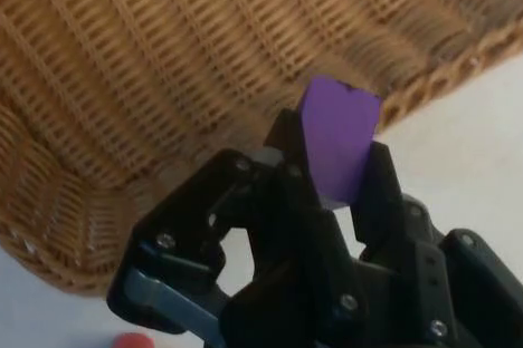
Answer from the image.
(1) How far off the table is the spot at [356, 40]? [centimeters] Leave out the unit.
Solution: 1.9
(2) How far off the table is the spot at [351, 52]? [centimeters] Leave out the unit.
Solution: 2.4
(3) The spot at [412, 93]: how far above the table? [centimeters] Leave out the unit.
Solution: 6.6
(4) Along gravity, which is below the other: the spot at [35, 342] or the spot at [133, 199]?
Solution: spot at [35, 342]
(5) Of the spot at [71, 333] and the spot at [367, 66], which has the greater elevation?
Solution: spot at [367, 66]
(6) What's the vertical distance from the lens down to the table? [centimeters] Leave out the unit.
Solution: 35.9
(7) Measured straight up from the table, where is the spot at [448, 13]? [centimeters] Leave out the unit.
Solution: 3.3
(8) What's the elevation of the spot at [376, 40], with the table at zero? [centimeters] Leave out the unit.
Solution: 2.6
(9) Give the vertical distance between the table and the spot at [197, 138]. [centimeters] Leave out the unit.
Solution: 1.7
